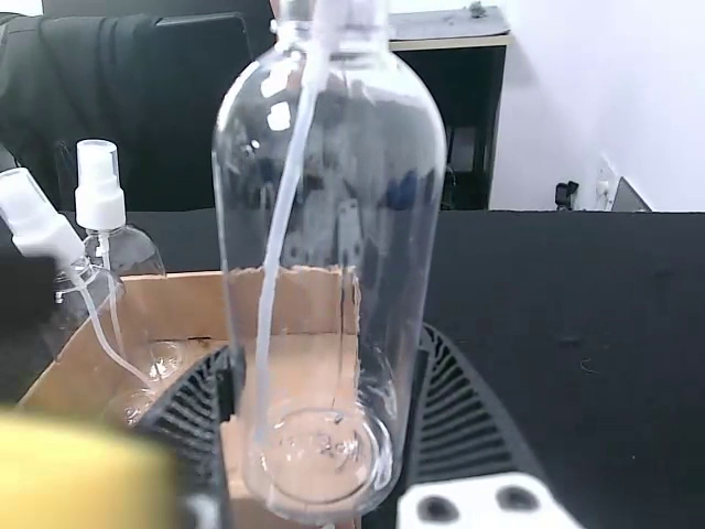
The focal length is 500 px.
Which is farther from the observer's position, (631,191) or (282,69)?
(631,191)

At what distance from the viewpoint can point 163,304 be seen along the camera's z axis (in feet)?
1.03

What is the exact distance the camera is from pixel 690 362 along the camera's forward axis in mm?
281

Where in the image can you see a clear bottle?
[329,241]

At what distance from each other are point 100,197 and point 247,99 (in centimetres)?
20.2

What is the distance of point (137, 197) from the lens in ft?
2.43

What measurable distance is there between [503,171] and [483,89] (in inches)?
11.38

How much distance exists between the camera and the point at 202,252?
42.2cm

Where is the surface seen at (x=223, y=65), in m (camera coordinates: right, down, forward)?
(-0.167, -0.263, 0.680)

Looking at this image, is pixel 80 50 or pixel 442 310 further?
pixel 80 50

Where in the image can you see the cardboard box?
[175,304]

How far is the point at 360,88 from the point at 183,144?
0.70 meters

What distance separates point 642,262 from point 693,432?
13.6cm

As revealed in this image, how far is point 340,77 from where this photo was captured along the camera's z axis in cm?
8.5

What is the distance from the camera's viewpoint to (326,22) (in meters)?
0.08

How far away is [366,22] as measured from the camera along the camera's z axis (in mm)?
84

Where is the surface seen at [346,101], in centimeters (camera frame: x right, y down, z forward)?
(0.0, -2.7, 8.5)

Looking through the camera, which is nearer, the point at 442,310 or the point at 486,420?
the point at 486,420

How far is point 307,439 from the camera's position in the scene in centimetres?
11.2
